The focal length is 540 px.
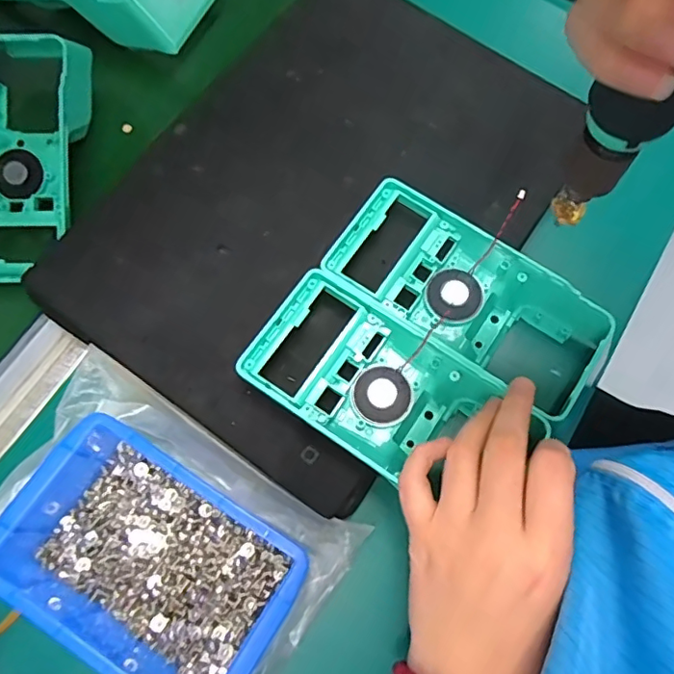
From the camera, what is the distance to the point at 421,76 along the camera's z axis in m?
0.394

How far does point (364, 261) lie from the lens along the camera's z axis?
349 millimetres

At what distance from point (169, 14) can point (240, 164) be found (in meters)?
0.139

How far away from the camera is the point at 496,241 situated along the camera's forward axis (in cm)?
33.2

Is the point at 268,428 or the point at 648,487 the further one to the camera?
the point at 268,428

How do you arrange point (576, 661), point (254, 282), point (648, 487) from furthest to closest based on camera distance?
point (254, 282) → point (648, 487) → point (576, 661)

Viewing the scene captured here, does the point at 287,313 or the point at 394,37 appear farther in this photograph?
the point at 394,37

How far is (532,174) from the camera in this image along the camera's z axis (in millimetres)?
344

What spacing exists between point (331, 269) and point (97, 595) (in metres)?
0.230

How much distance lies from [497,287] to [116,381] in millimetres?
247

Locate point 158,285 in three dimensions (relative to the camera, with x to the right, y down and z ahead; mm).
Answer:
(-114, -32, 349)

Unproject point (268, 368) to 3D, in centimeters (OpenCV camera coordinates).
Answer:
(-4.2, 2.0, 33.0)

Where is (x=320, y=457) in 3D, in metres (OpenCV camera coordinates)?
(-0.009, 0.071, 0.313)

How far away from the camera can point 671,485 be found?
241 mm

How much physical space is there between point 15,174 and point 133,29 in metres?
0.138

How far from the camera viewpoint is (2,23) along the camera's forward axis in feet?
1.551

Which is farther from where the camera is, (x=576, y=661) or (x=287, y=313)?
(x=287, y=313)

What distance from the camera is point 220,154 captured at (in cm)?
37.9

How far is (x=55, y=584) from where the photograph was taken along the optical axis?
11.89 inches

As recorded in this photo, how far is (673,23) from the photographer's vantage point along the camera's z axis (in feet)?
0.443

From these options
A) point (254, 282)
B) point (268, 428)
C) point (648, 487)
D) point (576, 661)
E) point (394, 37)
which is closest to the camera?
point (576, 661)

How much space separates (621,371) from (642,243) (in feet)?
0.790

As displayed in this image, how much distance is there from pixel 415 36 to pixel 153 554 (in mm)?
399
